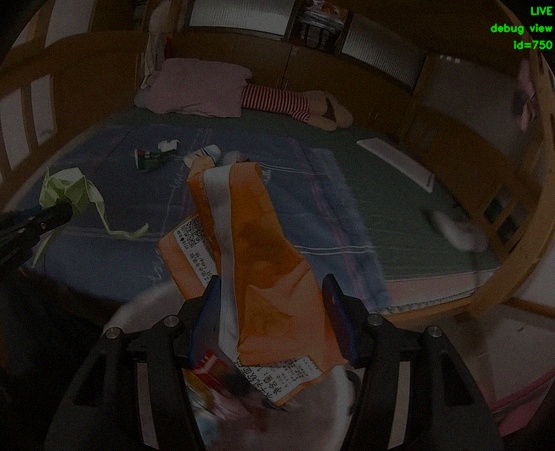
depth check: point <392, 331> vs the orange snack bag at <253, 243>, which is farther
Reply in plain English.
It's the orange snack bag at <253, 243>.
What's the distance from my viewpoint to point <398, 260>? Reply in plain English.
18.3 inches or so.
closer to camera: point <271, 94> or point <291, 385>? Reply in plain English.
The nearer one is point <291, 385>.
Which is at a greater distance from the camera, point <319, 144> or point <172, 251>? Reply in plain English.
Point <319, 144> is more distant.
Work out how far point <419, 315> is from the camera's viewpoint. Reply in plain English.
That's 15.5 inches.
